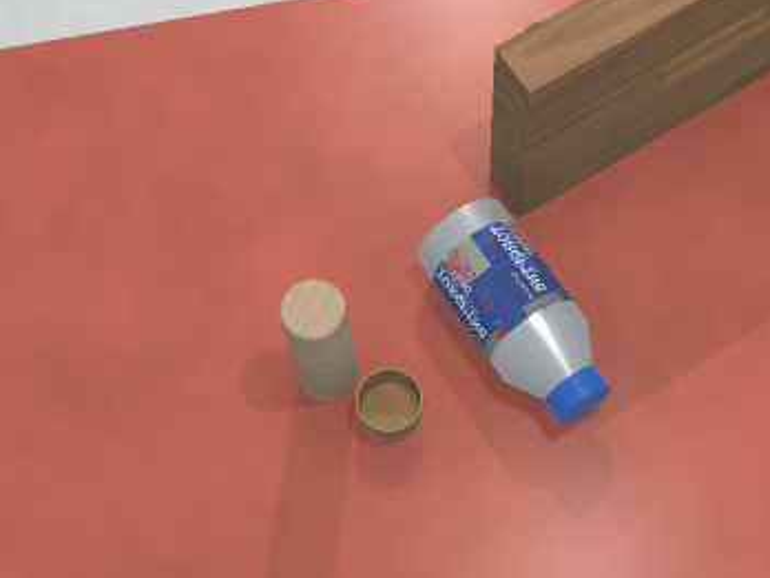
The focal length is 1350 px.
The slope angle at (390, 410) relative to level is 0 deg.
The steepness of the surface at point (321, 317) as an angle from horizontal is 1 deg.
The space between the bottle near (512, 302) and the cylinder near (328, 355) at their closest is 5.2cm.
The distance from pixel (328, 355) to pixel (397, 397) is 6.3cm.
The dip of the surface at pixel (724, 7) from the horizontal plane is 90 deg.
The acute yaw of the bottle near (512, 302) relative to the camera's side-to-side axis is 58 deg.
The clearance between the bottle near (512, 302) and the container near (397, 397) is 3.5cm.
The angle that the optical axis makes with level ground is 65 deg.
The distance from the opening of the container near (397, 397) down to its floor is 1.5cm.
